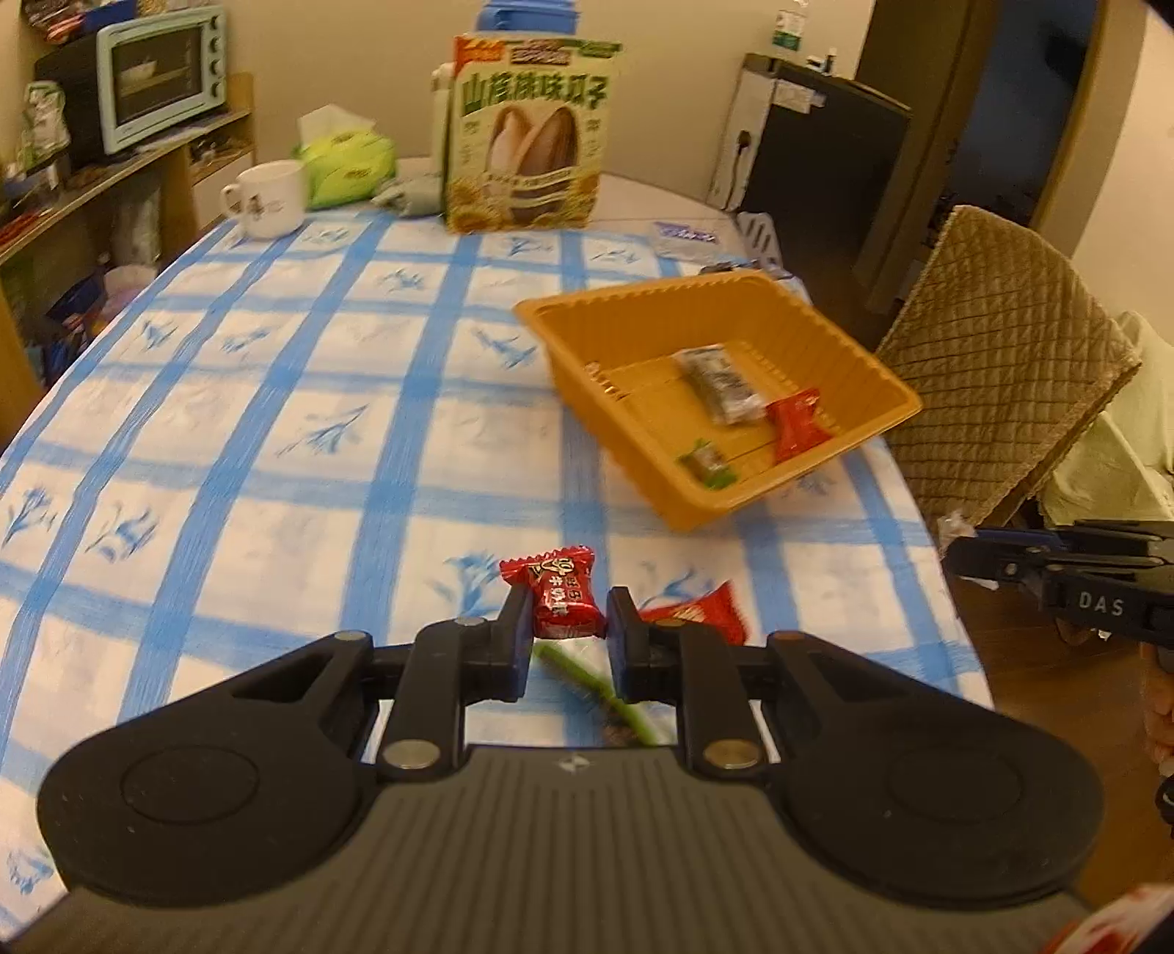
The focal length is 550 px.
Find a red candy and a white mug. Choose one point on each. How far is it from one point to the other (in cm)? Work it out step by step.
Red candy: at (560, 574), depth ≈ 14.4 cm
White mug: at (266, 197), depth ≈ 52.2 cm
Offset across the image ≈ 50.1 cm
Depth offset = 52.2 - 14.4 = 37.8 cm
Total distance = sqrt(offset across the image^2 + depth offset^2) = sqrt(50.1^2 + 37.8^2) = 62.8 cm
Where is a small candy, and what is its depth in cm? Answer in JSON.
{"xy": [715, 607], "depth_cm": 27.6}
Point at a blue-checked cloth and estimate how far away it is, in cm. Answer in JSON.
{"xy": [320, 428], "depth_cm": 36.3}
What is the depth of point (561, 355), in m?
0.350
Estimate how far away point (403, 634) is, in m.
0.269
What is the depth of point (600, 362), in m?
0.446
